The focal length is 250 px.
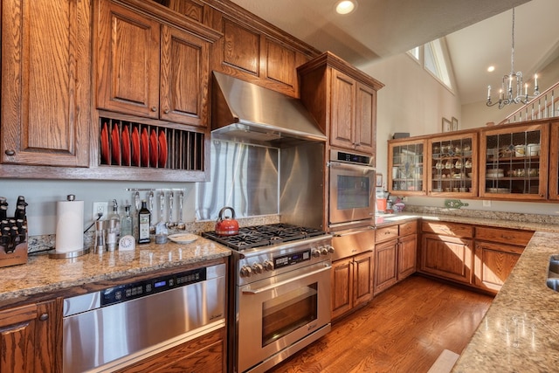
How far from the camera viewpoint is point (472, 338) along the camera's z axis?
687 millimetres

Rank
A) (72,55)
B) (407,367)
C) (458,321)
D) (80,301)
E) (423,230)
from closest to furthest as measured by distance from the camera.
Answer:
(80,301) → (72,55) → (407,367) → (458,321) → (423,230)

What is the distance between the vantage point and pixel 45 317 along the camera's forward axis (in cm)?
105

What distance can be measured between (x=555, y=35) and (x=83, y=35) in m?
9.19

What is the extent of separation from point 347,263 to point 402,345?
0.79 meters

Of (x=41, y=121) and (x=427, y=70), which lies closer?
(x=41, y=121)

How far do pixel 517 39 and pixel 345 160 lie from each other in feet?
22.2

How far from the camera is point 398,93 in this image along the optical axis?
469 cm

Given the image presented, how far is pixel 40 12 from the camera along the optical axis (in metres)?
1.27

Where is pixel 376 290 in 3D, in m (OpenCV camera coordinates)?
(1.13, 1.20, 2.92)

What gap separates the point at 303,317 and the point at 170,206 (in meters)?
1.39

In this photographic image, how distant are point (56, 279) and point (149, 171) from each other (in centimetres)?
74

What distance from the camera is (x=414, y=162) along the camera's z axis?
4.13 metres

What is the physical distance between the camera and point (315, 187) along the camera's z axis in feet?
7.75

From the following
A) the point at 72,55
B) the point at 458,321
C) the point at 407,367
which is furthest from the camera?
the point at 458,321

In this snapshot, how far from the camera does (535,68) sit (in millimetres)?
6754

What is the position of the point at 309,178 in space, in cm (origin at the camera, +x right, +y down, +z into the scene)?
(29, -8, 242)

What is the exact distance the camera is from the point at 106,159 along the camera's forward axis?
5.11ft

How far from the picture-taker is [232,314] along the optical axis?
1633 millimetres

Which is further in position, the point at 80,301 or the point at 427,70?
the point at 427,70

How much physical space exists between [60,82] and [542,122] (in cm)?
457

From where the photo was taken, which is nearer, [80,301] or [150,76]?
[80,301]

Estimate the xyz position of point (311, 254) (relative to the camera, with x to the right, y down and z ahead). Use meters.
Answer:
(0.26, 0.55, 2.03)
